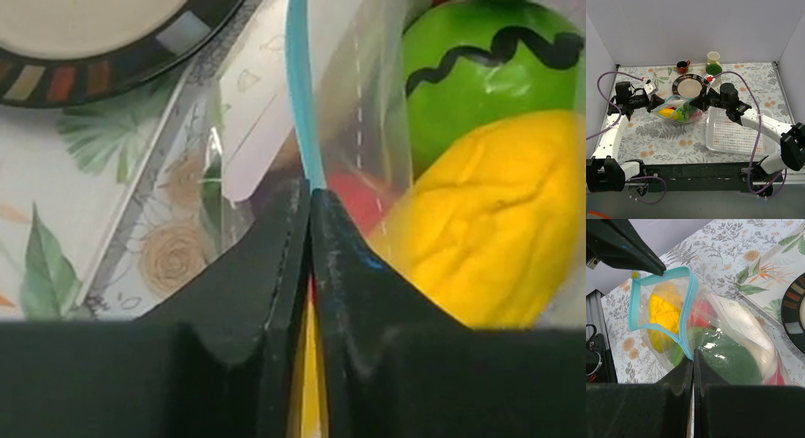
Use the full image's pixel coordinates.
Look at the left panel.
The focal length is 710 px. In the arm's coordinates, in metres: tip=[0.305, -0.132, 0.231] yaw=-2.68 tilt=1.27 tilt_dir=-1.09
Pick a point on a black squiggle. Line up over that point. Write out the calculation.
Black squiggle: at (494, 57)
Going straight down, the gripper lands at: (346, 317)
Error right in the picture ≈ 0.053 m
Error up in the picture ≈ 0.063 m
Picture right, in the arm's axes = (cos(yaw), sin(yaw)) = (cos(-2.68), sin(-2.68)) = (-0.895, -0.445)
Picture up, in the arm's axes = (-sin(yaw), cos(yaw)) = (0.445, -0.895)
Move = error right × picture right + error up × picture up = 0.053 × (-0.895, -0.445) + 0.063 × (0.445, -0.895) = (-0.019, -0.080) m
Goal = tip + move = (0.305, -0.132) + (-0.019, -0.080) = (0.286, -0.212) m
Length of the move = √((-0.019)² + (-0.080)²) = 0.082 m
Lined up before moving (within 0.02 m)? 0.082 ≥ 0.02, so no
